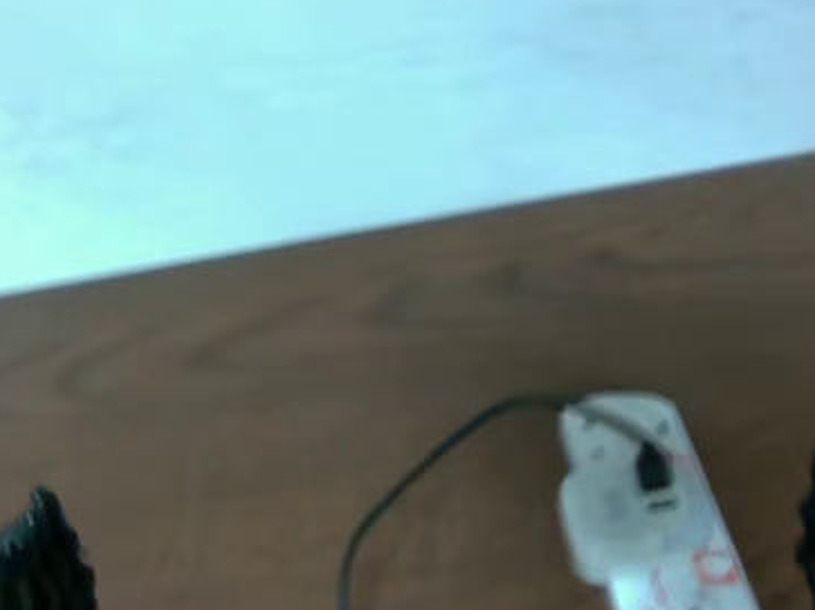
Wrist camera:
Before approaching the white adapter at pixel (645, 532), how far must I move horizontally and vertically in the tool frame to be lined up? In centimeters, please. 10.4 centimeters to the right, then 17.4 centimeters down
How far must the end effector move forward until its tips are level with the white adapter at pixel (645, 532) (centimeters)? 18.7 centimeters
